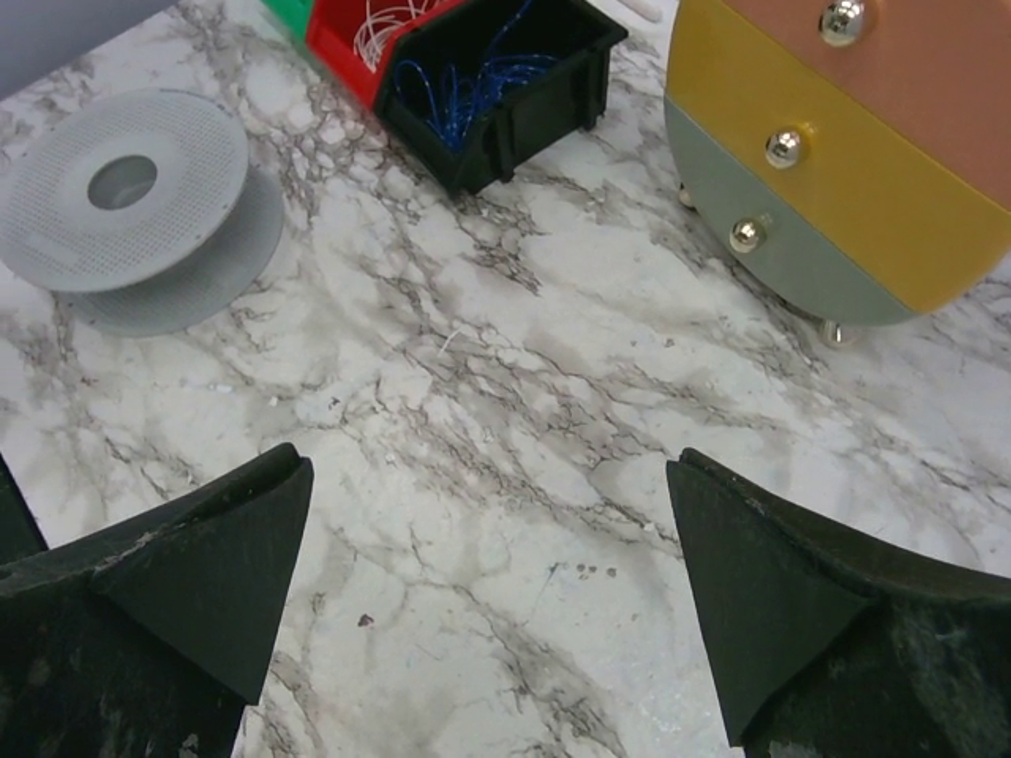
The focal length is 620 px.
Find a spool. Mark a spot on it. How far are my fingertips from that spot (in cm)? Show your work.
Where the fingertips would meet: at (486, 464), depth: about 14.9 cm
Spool: at (142, 217), depth: about 44.8 cm
Ahead = object depth - fingertip depth = 44.8 - 14.9 = 29.9 cm
Right of the fingertips: about -26.3 cm
Down from the fingertips: about -14.1 cm
Distance = sqrt(ahead^2 + right^2 + down^2) = sqrt(29.9^2 + (-26.3)^2 + (-14.1)^2) = 42.2 cm
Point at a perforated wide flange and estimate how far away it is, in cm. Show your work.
Pixel: (198, 288)
Edges: (101, 329), (282, 209)
Size in the image = sqrt((282 - 101)^2 + (329 - 209)^2) = 217 px
True size: about 17.3 cm
Distance = focal length * true size / size in the image = 620 * 17.3 / 217 = 49.4 cm
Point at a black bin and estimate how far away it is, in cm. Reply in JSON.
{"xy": [563, 101], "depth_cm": 49.3}
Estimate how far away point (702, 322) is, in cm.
45.0
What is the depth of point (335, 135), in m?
0.56
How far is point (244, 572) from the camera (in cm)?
11.4
